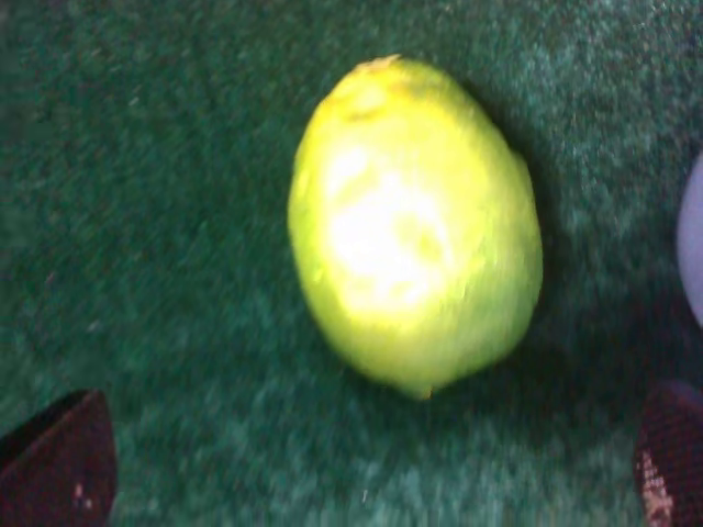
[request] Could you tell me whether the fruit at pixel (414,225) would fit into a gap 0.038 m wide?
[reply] no
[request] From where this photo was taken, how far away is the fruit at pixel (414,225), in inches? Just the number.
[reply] 5.8
